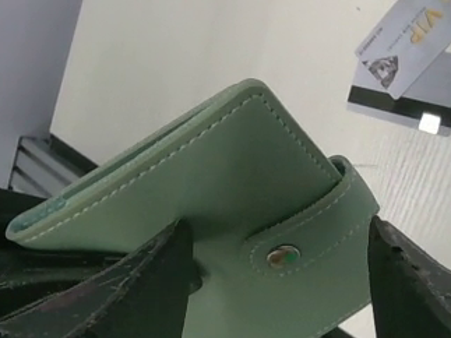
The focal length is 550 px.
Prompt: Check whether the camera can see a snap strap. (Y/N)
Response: Y

